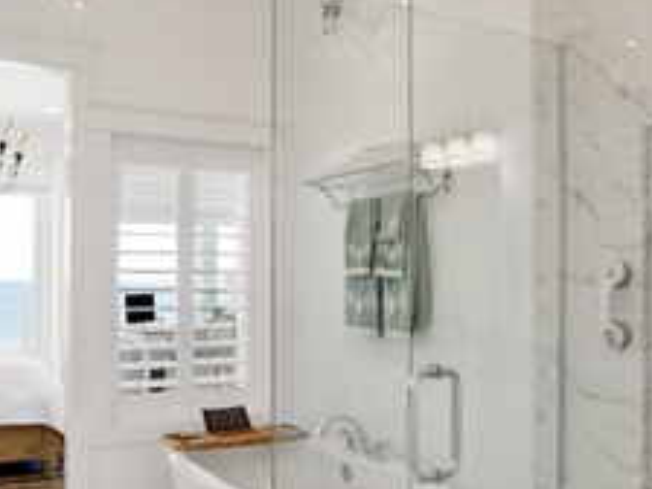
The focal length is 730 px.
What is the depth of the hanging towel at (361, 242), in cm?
281.2
